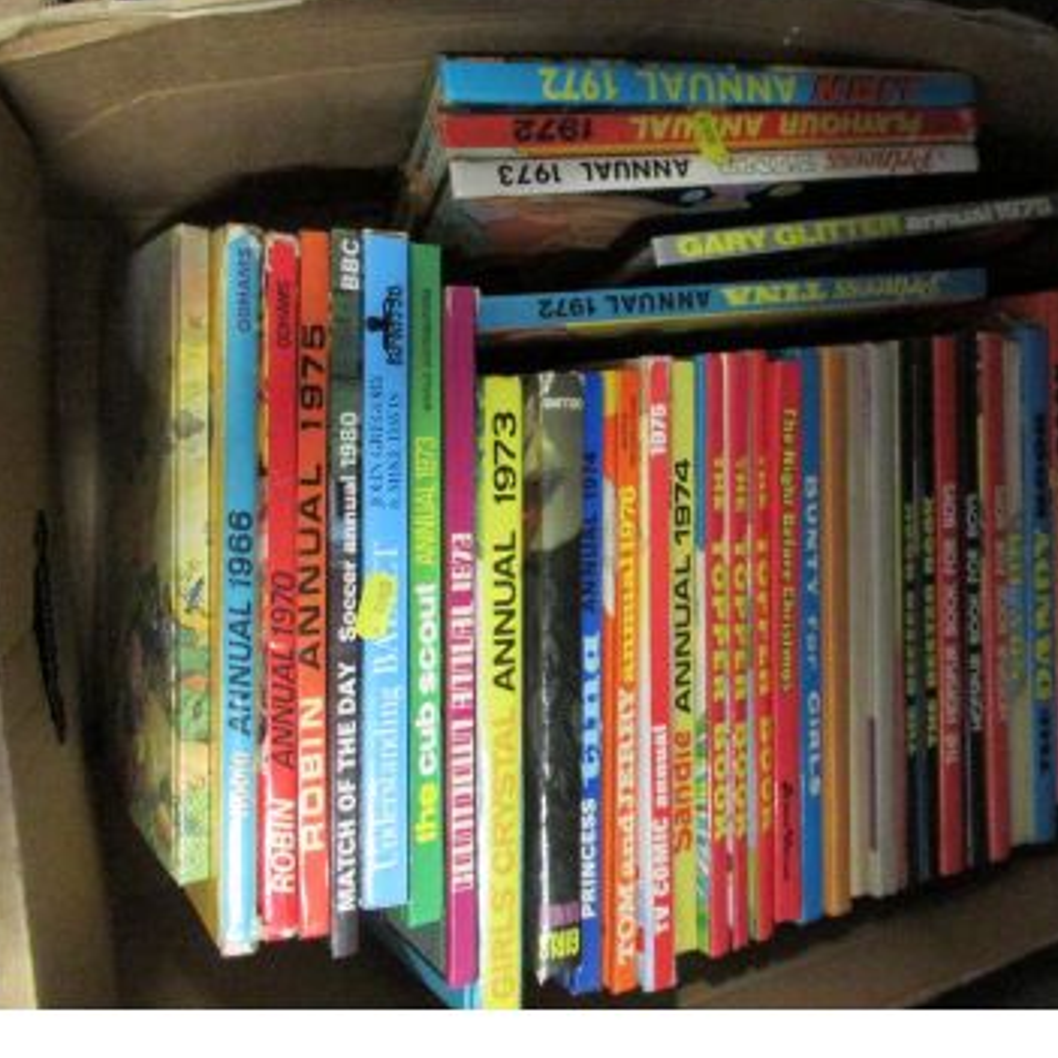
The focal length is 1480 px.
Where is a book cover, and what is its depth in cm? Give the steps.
Pixel: (345, 592)
Opposite edges: (345, 230), (345, 954)
Size in the image = 954 - 230 = 724 px
Actual size ~ 27.1 cm
Depth = focal length * actual size / size in the image = 1480 * 27.1 / 724 = 55.4 cm
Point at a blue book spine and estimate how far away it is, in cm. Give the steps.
Pixel: (239, 595)
Opposite edges: (239, 227), (239, 950)
Size in the image = 950 - 227 = 723 px
Actual size ~ 27.2 cm
Depth = focal length * actual size / size in the image = 1480 * 27.2 / 723 = 55.7 cm
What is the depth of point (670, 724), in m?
0.617
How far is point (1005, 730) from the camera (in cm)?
69.2
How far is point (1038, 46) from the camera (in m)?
0.608
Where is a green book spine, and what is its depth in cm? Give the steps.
Pixel: (423, 595)
Opposite edges: (423, 245), (423, 920)
Size in the image = 920 - 245 = 675 px
Actual size ~ 25.8 cm
Depth = focal length * actual size / size in the image = 1480 * 25.8 / 675 = 56.6 cm
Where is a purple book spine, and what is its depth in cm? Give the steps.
Pixel: (462, 625)
Opposite edges: (456, 287), (462, 981)
Size in the image = sqrt((462 - 456)**2 + (981 - 287)**2) = 694 px
Actual size ~ 26.7 cm
Depth = focal length * actual size / size in the image = 1480 * 26.7 / 694 = 56.9 cm
